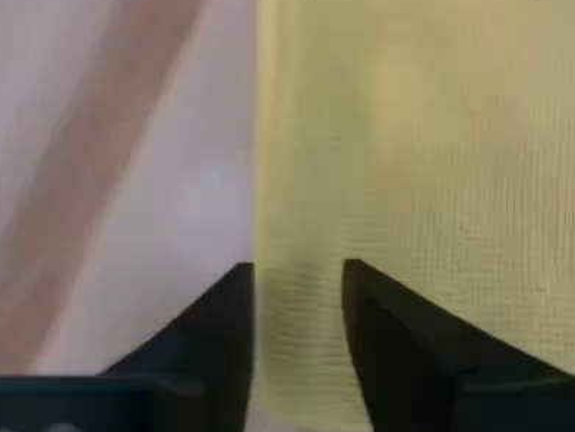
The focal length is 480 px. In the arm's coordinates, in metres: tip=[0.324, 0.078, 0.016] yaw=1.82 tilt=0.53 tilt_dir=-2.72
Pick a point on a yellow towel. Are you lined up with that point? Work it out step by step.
Yellow towel: at (486, 145)
Where the gripper would land: (296, 282)
Error right in the picture ≈ 0.051 m
Error up in the picture ≈ 0.035 m
Picture right, in the arm's axes = (cos(yaw), sin(yaw)) = (cos(1.82), sin(1.82)) = (-0.247, 0.969)
Picture up, in the arm's axes = (-sin(yaw), cos(yaw)) = (-0.969, -0.247)
Move = error right × picture right + error up × picture up = 0.051 × (-0.247, 0.969) + 0.035 × (-0.969, -0.247) = (-0.047, 0.041) m
Target = tip + move = (0.324, 0.078) + (-0.047, 0.041) = (0.277, 0.119) m
Distance to move = √((-0.047)² + 0.041²) = 0.062 m
Lined up (within 0.02 m)? 0.062 ≥ 0.02, so no
